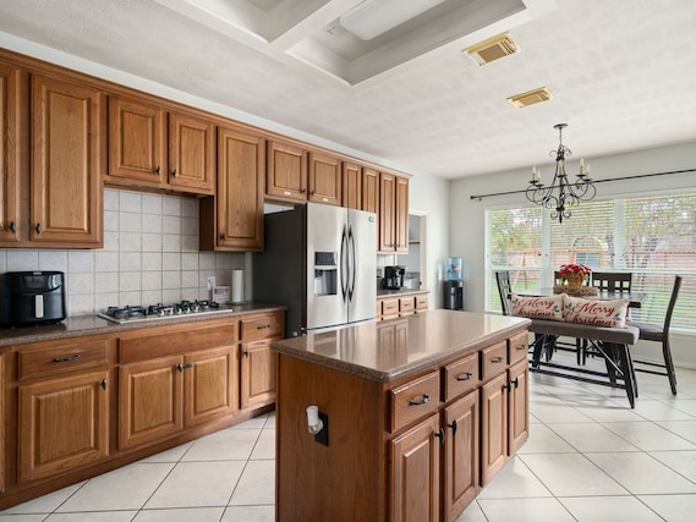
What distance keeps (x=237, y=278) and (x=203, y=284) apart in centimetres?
28

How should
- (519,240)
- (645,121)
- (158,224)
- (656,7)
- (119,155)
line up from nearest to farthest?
(656,7), (119,155), (158,224), (645,121), (519,240)

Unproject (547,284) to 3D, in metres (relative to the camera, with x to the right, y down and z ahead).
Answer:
(2.84, 0.33, 5.20)

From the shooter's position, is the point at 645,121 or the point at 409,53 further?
the point at 645,121

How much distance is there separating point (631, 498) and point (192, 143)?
3536mm

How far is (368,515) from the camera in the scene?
4.12 ft

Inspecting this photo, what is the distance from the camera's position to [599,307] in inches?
127

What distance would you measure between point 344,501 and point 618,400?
3.11m

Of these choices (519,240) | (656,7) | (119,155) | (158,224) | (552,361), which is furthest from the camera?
(519,240)

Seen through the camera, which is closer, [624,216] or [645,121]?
[645,121]

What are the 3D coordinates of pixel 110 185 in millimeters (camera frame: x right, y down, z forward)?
(-1629, -521, 2571)

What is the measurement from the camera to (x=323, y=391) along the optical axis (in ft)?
4.61

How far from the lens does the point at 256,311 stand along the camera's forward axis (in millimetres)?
2877

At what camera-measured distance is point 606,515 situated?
1820 millimetres

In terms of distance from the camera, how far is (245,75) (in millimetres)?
2632

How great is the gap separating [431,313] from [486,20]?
177cm

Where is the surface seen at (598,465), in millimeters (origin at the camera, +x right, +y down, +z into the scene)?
(1560, 1269, 2265)

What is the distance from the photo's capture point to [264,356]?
9.76ft

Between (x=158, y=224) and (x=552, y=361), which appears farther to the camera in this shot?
(x=552, y=361)

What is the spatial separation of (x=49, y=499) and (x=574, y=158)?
232 inches

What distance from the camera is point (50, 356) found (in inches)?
78.4

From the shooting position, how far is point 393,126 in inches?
143

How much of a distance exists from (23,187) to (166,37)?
3.88 ft
